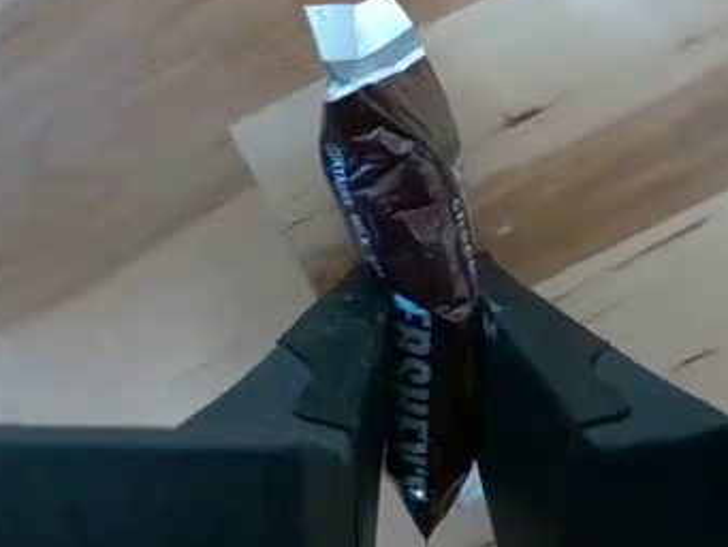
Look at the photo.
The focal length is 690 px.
does the dark brown candy seen at <404, 240> fall within 6 cm of gripper tips
Yes or no?
Answer: yes
